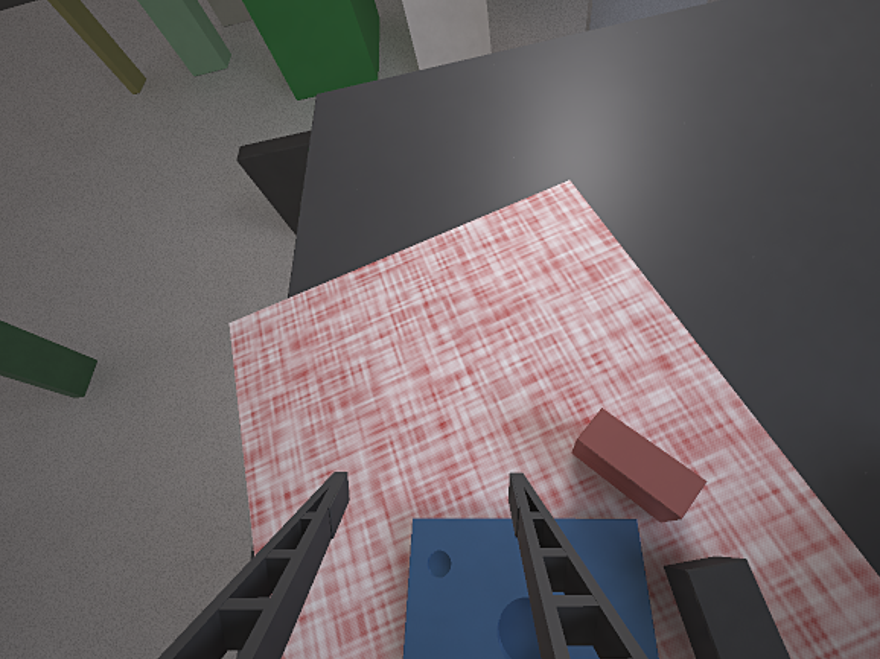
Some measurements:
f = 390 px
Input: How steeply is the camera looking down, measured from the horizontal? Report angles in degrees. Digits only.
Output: 57
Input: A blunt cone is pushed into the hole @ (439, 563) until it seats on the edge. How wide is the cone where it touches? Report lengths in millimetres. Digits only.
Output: 13
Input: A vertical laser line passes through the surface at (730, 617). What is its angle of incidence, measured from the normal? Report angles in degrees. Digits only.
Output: 0
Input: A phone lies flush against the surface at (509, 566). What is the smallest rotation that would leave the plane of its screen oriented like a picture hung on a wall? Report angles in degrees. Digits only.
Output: 90
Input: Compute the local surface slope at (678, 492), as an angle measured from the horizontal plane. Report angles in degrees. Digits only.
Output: 0
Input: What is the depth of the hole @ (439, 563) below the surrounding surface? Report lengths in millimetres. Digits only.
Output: 3
